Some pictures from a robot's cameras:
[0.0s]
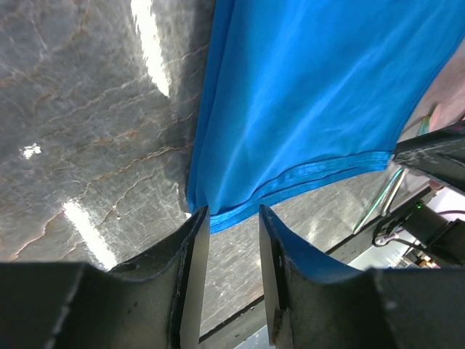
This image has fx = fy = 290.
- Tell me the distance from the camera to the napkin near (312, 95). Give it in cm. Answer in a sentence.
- It's roughly 17.3 centimetres from the lens.
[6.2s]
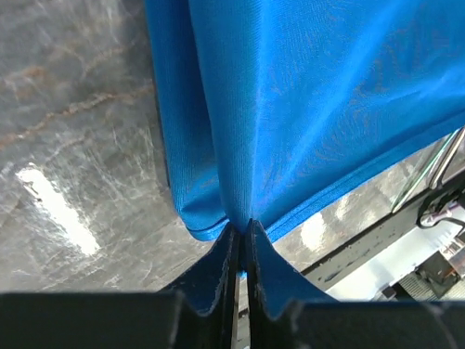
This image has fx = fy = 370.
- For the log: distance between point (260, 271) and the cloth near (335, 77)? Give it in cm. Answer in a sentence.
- They're about 10.9 centimetres apart.
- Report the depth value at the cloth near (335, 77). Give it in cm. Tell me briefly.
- 16.6 centimetres or so.
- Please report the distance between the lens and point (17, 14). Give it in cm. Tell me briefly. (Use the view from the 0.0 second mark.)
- Depth: 8.3 centimetres.
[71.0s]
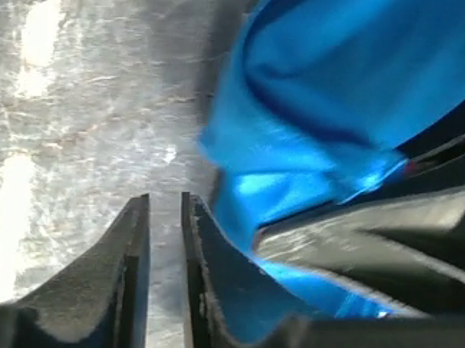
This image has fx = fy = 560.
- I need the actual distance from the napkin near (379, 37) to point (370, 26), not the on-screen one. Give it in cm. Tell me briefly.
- About 0.6 centimetres, straight-line.
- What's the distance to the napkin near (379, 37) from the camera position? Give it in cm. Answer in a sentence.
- Its depth is about 22.3 centimetres.
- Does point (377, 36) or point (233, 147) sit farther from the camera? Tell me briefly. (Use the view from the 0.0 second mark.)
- Looks like point (377, 36).
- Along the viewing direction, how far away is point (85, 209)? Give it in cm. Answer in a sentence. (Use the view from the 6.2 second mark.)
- It's roughly 15.1 centimetres from the lens.
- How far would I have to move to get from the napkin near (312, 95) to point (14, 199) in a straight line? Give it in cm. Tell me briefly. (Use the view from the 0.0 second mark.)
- Close to 16.1 centimetres.
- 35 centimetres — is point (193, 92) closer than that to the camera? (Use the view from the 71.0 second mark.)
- Yes.
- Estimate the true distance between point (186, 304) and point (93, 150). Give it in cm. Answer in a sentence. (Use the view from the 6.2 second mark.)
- My estimate is 10.9 centimetres.
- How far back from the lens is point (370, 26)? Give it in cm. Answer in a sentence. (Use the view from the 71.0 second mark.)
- The camera is 22.0 centimetres from point (370, 26).
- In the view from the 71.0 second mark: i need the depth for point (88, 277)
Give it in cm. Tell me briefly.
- Somewhere near 9.2 centimetres.
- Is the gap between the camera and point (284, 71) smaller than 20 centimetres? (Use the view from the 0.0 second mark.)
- Yes.
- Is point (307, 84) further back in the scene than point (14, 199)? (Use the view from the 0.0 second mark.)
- Yes.
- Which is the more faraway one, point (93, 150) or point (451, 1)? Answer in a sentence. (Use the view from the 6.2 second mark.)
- That's point (451, 1).
